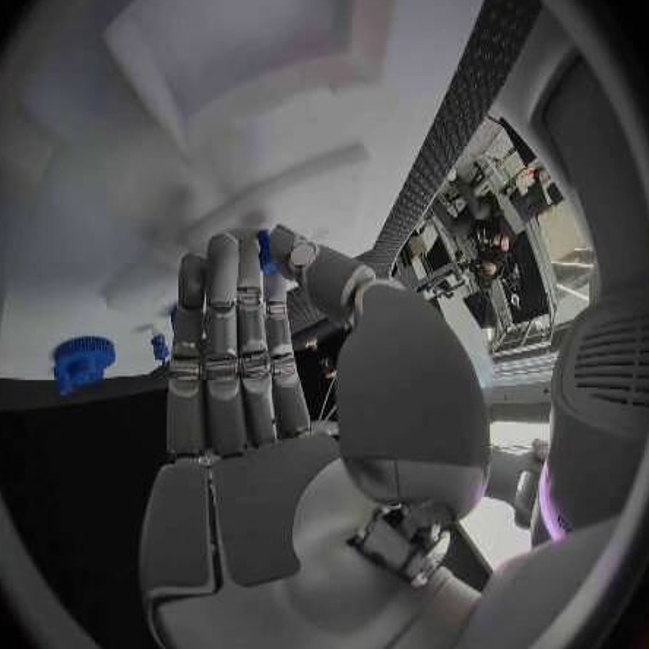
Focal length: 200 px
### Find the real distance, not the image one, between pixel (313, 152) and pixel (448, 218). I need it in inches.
about 104.4 inches

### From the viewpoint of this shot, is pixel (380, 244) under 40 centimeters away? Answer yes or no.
yes

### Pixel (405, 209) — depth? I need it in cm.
about 20.6 centimeters

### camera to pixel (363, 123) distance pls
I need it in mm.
about 78 millimeters

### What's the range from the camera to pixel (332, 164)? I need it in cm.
about 9.5 centimeters

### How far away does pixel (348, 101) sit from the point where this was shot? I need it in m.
about 0.064 meters

